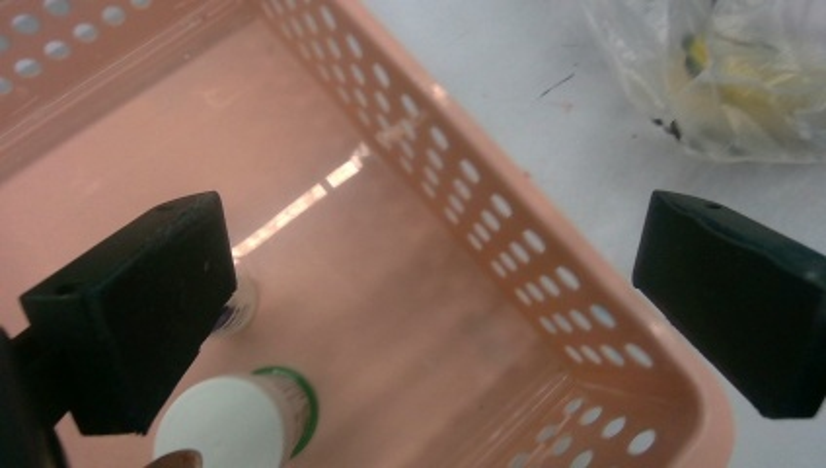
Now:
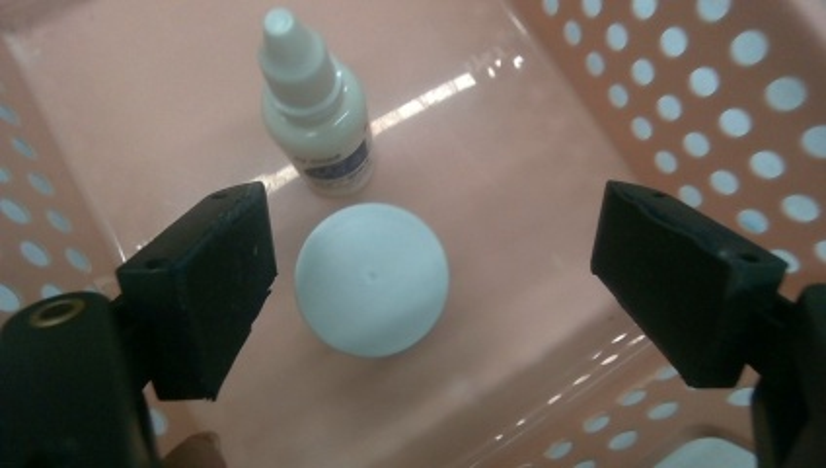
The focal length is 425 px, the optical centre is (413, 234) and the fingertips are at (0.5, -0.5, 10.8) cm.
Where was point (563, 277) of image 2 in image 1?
[435, 376]
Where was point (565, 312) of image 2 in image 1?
[442, 406]
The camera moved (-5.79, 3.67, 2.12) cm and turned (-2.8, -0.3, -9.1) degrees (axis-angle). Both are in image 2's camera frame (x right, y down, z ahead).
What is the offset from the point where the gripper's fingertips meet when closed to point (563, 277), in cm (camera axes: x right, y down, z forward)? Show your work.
Match in image 1: (435, 376)
Lens distortion: small
With the camera's turn undone = (435, 376) rotated by (2.8, 0.3, 9.1) degrees = (416, 355)
Shift in x = 416 − 563 = -147 px
Pixels from centre = 416 − 413 = 3 px
Depth = (focal length × move right − pixels from centre × move ahead) ÷ shift = (425 × (-5.79) − 3 × 2.12) ÷ (-147) = (-2460.75 − 6.36) ÷ (-147) = -2467.11 ÷ (-147) = 16.8 cm
Right of the camera = (x − centre x) × depth ÷ focal length = (563 − 413) × 16.8 ÷ 425 = 5.9 cm
Down from the camera = (y − centre y) × depth ÷ focal length = (277 − 234) × 16.8 ÷ 425 = 1.7 cm
Offset = (right, down, depth) − fingertips = (5.9, 1.7, 16.8) − (0.5, -0.5, 10.8) = (5.4, 2.2, 6.0) cm
If I closed now, would that point be between the fingertips? no
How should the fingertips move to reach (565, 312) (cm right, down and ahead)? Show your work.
Match in image 1: (442, 406)
Lens distortion: small
With the camera's turn undone = (442, 406) rotated by (2.8, 0.3, 9.1) degrees = (418, 385)
Shift in x = 418 − 565 = -147 px
Pixels from centre = 418 − 413 = 5 px
Depth = (focal length × move right − pixels from centre × move ahead) ÷ shift = (425 × (-5.79) − 5 × 2.12) ÷ (-147) = (-2460.75 − 10.6) ÷ (-147) = -2471.35 ÷ (-147) = 16.8 cm
Right of the camera = (x − centre x) × depth ÷ focal length = (565 − 413) × 16.8 ÷ 425 = 6.0 cm
Down from the camera = (y − centre y) × depth ÷ focal length = (312 − 234) × 16.8 ÷ 425 = 3.1 cm
Offset = (right, down, depth) − fingertips = (6.0, 3.1, 16.8) − (0.5, -0.5, 10.8) = (5.5, 3.6, 6.0) cm
If I closed now, would that point be between the fingertips? no
